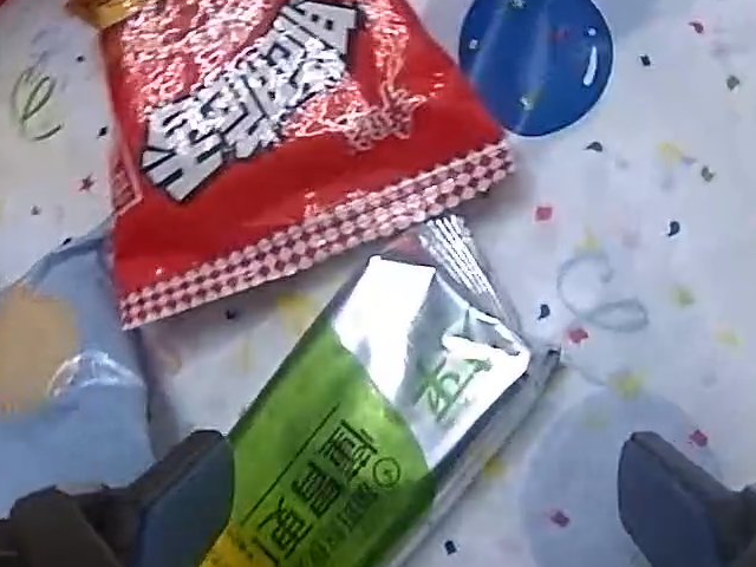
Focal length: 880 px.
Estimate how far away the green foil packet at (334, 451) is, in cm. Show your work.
Actual size ~ 4.5 cm
Edge pixels: (263, 393), (425, 527)
Size in pixels = sqrt((425 - 263)**2 + (527 - 393)**2) = 210 px
Distance = focal length * actual size / size in pixels = 880 * 4.5 / 210 = 18.9 cm
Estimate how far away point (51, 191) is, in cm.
24.9
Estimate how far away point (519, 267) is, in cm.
20.4
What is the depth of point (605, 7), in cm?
21.3
